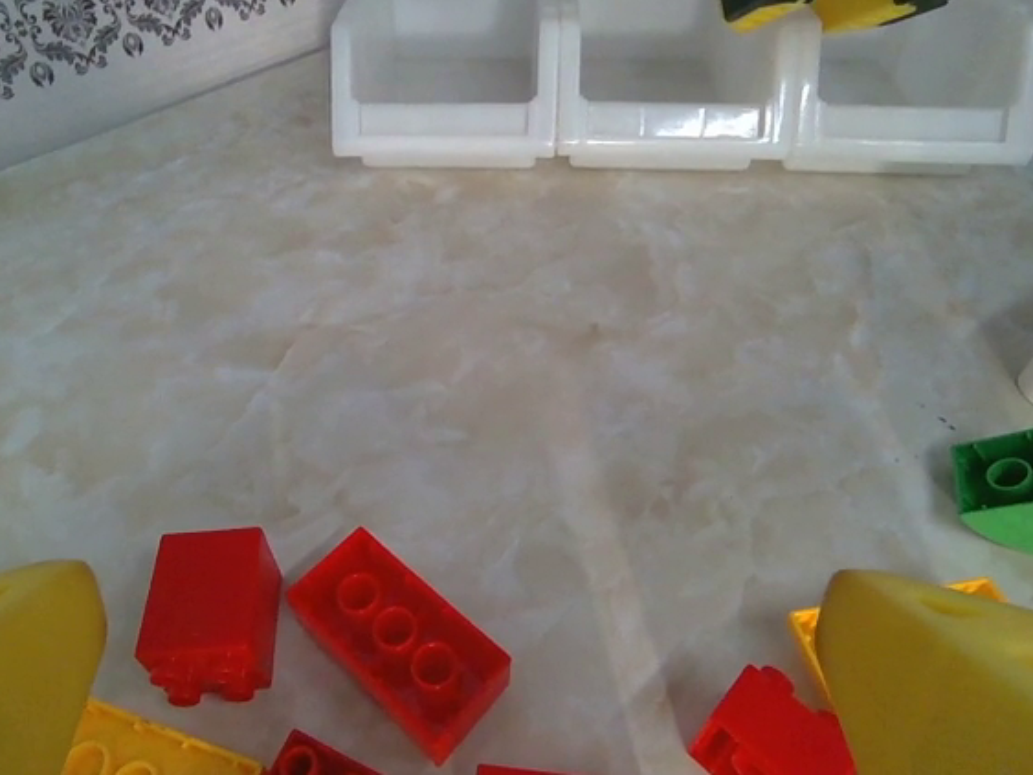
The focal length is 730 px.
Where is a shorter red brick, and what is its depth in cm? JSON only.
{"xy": [211, 612], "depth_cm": 20.6}
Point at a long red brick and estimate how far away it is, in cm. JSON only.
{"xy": [399, 641], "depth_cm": 21.2}
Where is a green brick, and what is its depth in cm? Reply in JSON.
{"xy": [1013, 482], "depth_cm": 24.6}
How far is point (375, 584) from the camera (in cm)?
22.1
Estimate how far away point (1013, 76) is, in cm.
36.9
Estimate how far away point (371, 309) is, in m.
0.34
